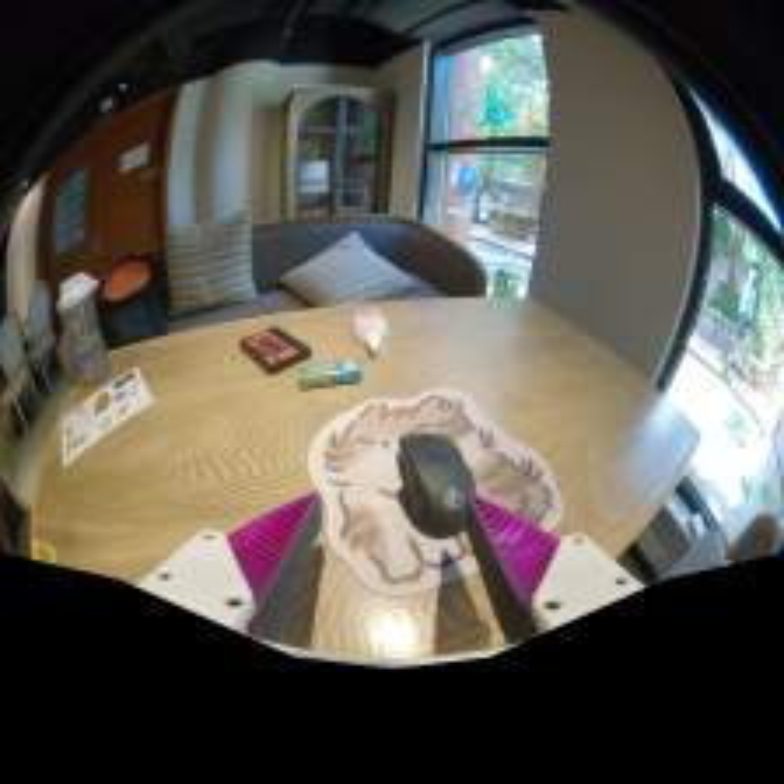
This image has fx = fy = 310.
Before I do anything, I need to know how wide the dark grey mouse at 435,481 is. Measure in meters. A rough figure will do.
0.06 metres.

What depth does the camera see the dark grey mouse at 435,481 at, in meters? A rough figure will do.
0.26 metres.

